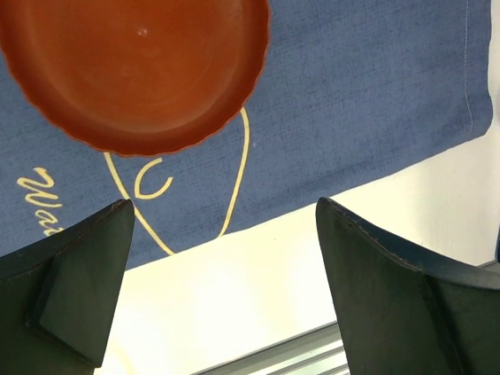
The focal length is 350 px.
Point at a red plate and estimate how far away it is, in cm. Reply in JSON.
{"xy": [134, 47], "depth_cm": 24.2}
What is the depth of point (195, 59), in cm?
25.2
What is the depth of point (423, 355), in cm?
7.0
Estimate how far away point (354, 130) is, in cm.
29.9
